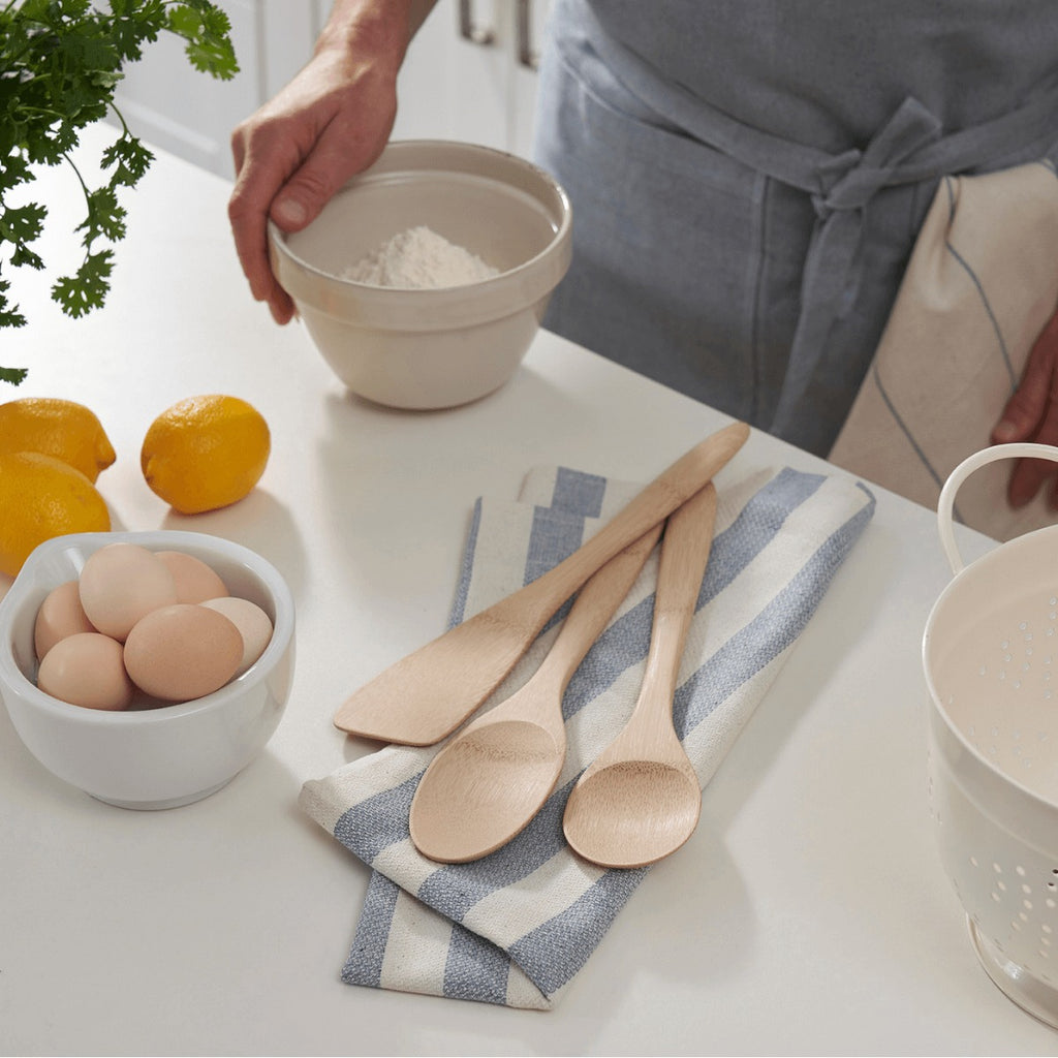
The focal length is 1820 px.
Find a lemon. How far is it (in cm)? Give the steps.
Location: (206, 452)
Edge pixels: (147, 480), (267, 424)
Apparent span = √((267 − 147)² + (480 − 424)²) = 132 px
True span ≈ 8.0 cm
Depth = focal length × true span / apparent span = 1820 × 8.0 / 132 = 110.3 cm
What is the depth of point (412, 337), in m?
1.162
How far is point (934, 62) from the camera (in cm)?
135.8
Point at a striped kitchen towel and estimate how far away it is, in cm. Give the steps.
Location: (715, 695)
Edge pixels: (377, 983), (787, 471)
Apparent span = √((787 − 377)² + (983 − 471)²) = 656 px
True span ≈ 35.7 cm
Depth = focal length × true span / apparent span = 1820 × 35.7 / 656 = 99.0 cm
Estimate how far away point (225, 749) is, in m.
0.921
